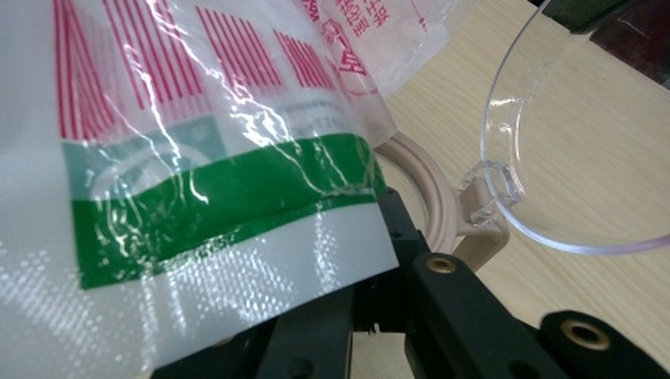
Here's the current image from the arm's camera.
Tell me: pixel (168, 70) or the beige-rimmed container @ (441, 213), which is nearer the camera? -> pixel (168, 70)
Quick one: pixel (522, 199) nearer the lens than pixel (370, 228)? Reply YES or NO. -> NO
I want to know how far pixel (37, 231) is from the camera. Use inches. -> 2.0
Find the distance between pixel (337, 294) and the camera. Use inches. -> 2.7
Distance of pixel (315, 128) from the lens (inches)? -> 2.9
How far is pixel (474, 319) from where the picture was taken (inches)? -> 2.3
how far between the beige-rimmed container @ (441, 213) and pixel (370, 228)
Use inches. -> 2.3
